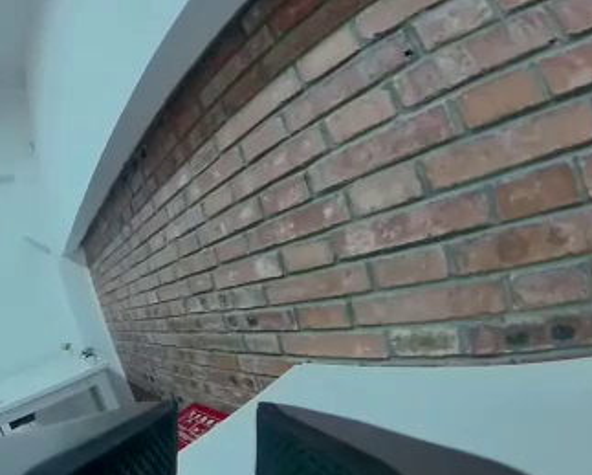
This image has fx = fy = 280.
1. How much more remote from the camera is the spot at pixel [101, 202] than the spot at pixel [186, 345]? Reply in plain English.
The spot at pixel [101, 202] is 6.3 inches farther back.
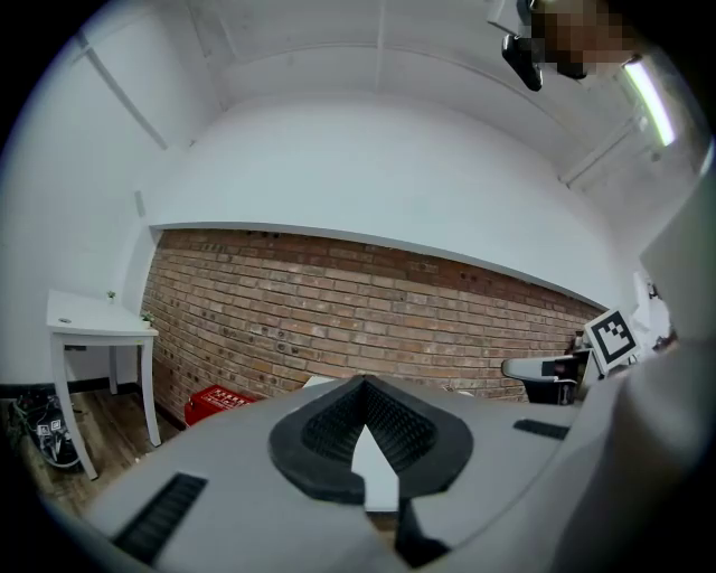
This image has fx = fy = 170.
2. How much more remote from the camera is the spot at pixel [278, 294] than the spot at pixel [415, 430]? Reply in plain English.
The spot at pixel [278, 294] is 29.8 inches farther back.
